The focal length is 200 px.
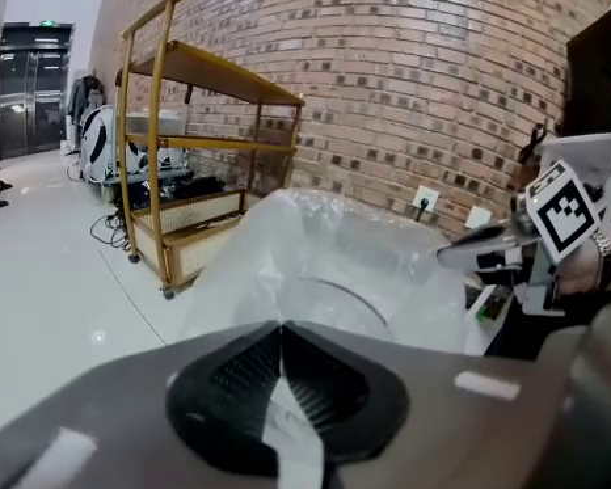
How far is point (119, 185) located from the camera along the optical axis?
0.791 m

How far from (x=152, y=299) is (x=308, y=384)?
0.609 metres

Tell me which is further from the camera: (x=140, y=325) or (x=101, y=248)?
(x=101, y=248)

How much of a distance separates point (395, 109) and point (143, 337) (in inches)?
44.76

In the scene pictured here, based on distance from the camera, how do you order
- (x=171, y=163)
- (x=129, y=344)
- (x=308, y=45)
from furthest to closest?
(x=171, y=163)
(x=308, y=45)
(x=129, y=344)

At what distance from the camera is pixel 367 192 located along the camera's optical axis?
0.850 m

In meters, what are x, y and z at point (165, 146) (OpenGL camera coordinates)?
(-0.292, 0.207, -0.325)

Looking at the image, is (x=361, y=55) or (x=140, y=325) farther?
(x=361, y=55)

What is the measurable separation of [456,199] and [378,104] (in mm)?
500

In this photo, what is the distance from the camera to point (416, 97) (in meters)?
0.627

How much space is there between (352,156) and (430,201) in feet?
1.242

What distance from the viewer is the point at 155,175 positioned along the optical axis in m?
0.346

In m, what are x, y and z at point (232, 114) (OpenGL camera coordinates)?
(-0.411, 0.764, -0.967)

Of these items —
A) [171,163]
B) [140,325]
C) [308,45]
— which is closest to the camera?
[140,325]

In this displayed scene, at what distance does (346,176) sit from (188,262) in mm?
727

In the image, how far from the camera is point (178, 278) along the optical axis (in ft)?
1.663

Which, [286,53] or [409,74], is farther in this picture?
[286,53]

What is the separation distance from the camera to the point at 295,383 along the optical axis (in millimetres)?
102

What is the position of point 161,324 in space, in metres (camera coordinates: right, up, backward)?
(-0.374, -0.225, -0.433)

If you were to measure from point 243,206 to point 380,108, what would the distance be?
85.0 centimetres

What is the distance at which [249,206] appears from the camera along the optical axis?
1.065m

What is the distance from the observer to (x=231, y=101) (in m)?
0.939

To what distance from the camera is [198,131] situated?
1108 millimetres
